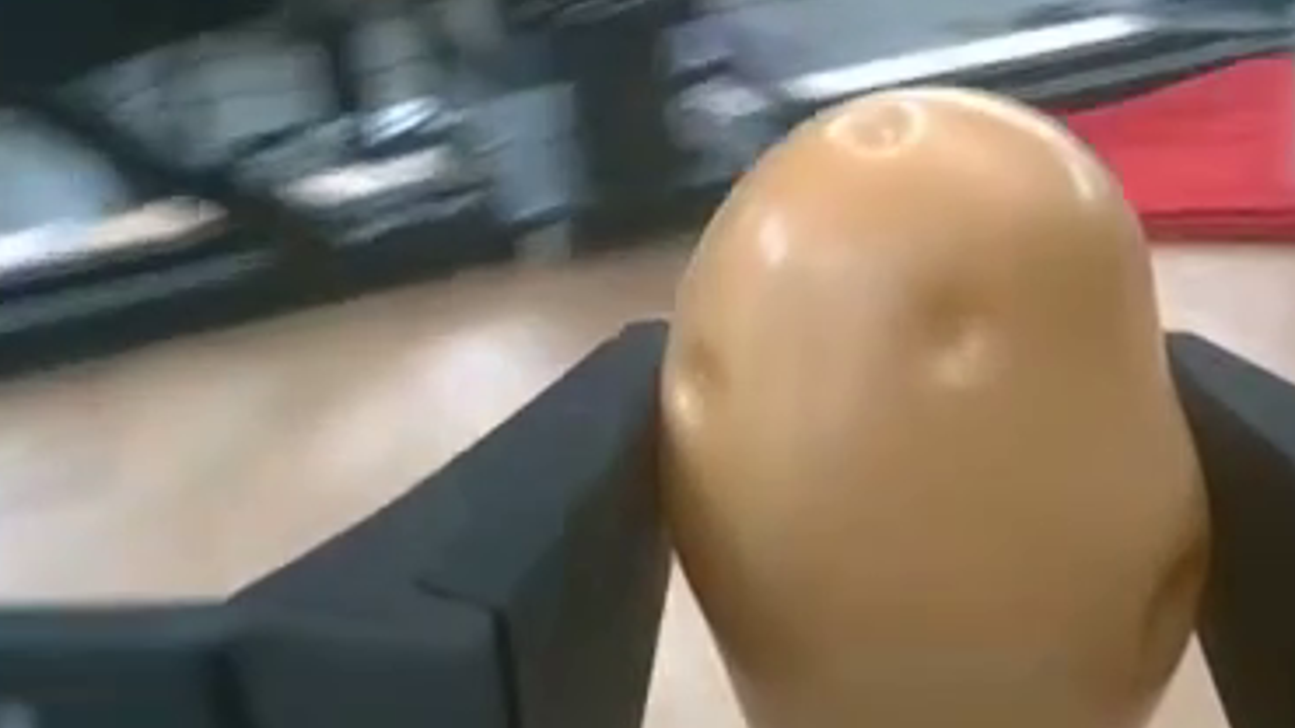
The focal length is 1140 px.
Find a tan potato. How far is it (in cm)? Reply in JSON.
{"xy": [939, 498], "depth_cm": 8.0}
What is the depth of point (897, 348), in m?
0.081
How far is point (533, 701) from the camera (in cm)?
6.7
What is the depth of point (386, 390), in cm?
38.1
